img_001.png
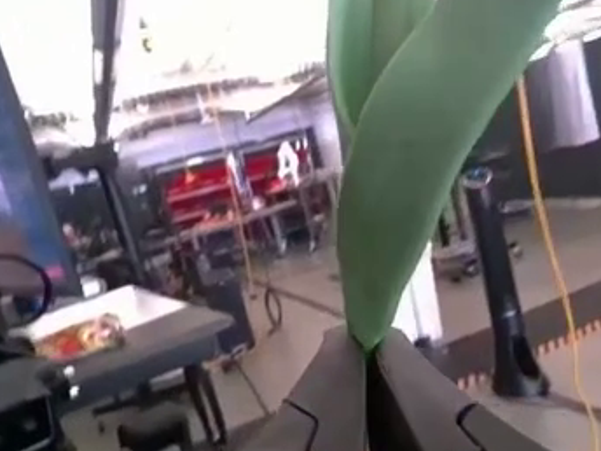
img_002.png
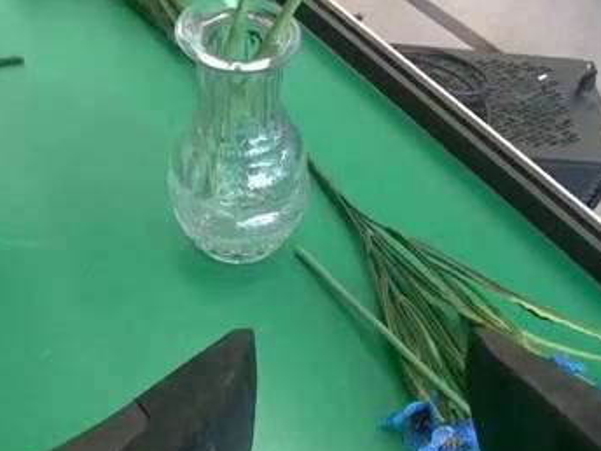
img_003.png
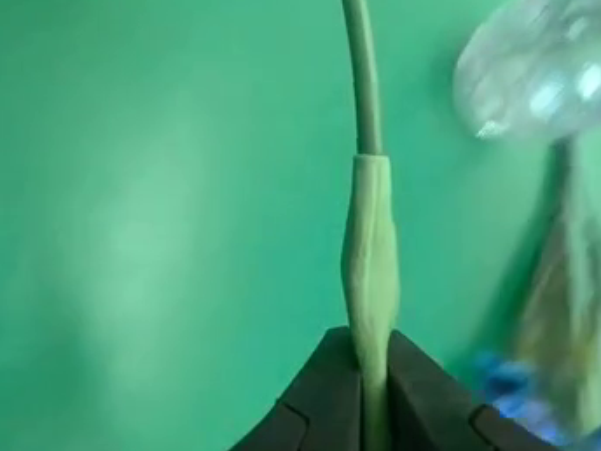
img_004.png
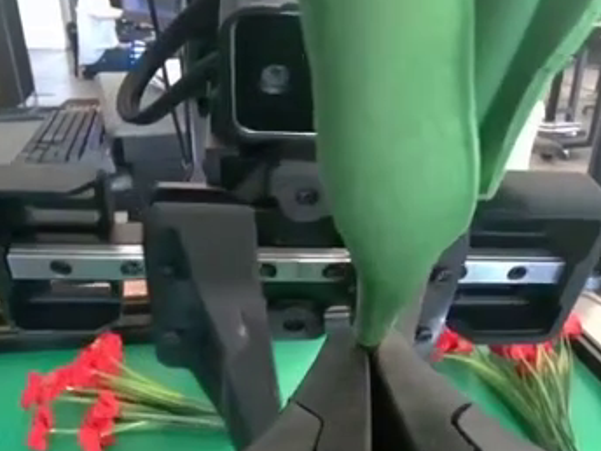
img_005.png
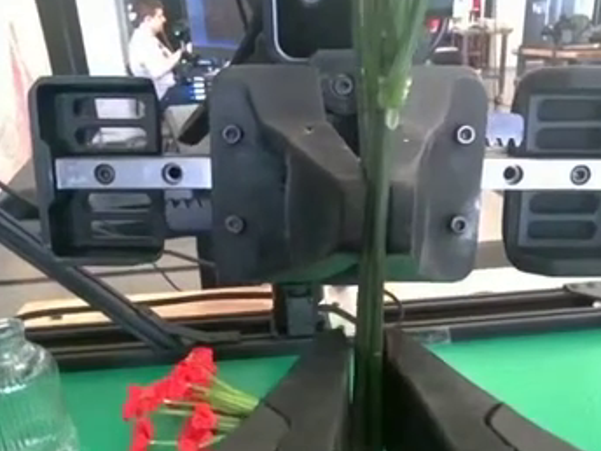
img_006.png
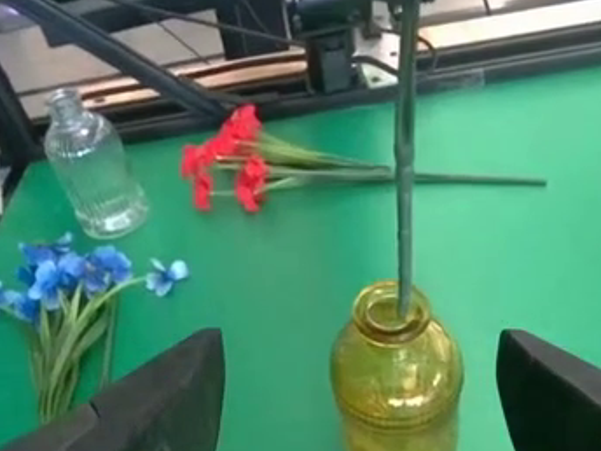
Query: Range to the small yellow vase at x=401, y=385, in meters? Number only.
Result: 0.25
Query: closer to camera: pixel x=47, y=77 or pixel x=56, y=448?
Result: pixel x=56, y=448
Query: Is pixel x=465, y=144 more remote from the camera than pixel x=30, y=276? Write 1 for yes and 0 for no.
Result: 1
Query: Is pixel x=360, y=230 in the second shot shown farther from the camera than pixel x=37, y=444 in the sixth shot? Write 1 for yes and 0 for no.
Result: 1
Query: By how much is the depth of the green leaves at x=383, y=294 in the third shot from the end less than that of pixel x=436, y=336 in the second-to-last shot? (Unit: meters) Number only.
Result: 0.51
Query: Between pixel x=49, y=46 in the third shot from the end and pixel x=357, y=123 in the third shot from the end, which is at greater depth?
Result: pixel x=49, y=46 in the third shot from the end
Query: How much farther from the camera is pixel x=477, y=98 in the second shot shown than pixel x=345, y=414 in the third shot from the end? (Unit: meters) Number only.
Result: 0.81
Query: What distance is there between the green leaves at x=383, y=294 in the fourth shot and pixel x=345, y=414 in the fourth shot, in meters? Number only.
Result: 0.03
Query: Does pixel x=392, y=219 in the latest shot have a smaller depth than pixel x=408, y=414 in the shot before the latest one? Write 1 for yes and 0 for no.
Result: 0
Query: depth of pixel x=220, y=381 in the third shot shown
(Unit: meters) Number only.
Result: 0.22
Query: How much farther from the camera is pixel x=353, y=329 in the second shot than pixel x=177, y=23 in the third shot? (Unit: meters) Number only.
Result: 0.08
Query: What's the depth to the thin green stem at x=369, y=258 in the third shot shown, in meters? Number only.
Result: 0.10
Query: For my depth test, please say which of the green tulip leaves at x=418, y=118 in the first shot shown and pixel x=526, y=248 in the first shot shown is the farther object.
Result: pixel x=526, y=248 in the first shot shown
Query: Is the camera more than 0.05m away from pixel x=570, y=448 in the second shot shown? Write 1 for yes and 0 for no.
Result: 1
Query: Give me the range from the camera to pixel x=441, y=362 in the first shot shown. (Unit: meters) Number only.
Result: 2.97
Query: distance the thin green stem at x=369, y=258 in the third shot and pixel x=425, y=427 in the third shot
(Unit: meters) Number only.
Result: 0.04
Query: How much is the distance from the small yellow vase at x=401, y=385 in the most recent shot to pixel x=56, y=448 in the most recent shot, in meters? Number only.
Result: 0.21
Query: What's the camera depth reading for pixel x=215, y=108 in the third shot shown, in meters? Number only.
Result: 0.24
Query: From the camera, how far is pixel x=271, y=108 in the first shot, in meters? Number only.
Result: 5.20
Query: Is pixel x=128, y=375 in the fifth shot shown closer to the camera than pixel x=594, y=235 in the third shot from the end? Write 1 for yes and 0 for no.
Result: 0
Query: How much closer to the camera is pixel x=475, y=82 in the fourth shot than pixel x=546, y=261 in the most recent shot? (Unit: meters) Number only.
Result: 0.33
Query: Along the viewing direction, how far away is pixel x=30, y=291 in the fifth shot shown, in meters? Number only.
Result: 2.72
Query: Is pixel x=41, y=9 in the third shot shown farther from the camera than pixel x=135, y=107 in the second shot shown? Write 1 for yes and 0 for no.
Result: 0
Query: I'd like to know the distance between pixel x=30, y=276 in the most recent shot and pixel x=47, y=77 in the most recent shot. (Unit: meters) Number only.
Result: 2.76
